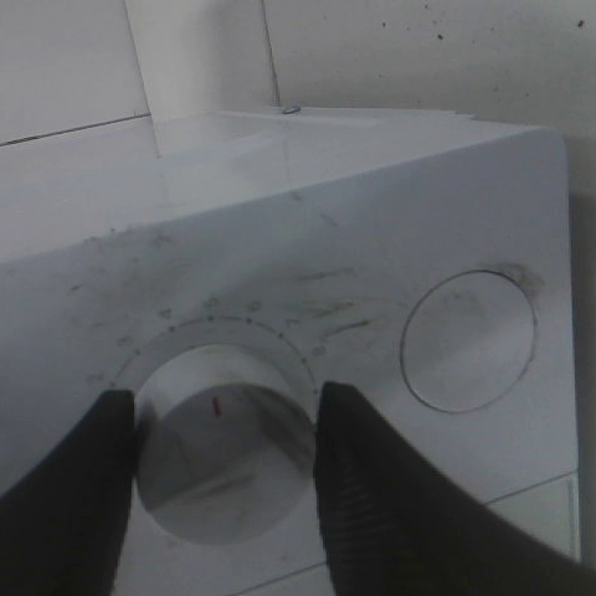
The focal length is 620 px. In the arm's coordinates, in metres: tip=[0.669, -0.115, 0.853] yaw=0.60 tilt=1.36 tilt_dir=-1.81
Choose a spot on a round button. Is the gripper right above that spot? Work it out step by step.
Round button: at (468, 334)
Going straight down, the gripper lands at: (223, 435)
Gap right in the picture ≈ -0.010 m, after correcting for the viewing angle (in raw pixels, the point is right of the landing spot)
Gap up in the picture ≈ -0.013 m, after correcting for the viewing angle (in raw pixels, the point is above the landing spot)
Picture right, in the arm's axes = (cos(yaw), sin(yaw)) = (cos(0.60), sin(0.60)) = (0.825, 0.565)
Picture up, in the arm's axes = (-sin(yaw), cos(yaw)) = (-0.565, 0.825)
Move = gap right * picture right + gap up * picture up = -0.010 * (0.825, 0.565) + (-0.013) * (-0.565, 0.825) = (-0.001, -0.016) m
New position = tip + move = (0.669, -0.115) + (-0.001, -0.016) = (0.668, -0.131) m
Distance to move = sqrt((-0.001)^2 + (-0.016)^2) = 0.016 m
Lined up (within 0.02 m)? 0.016 < 0.02, so yes
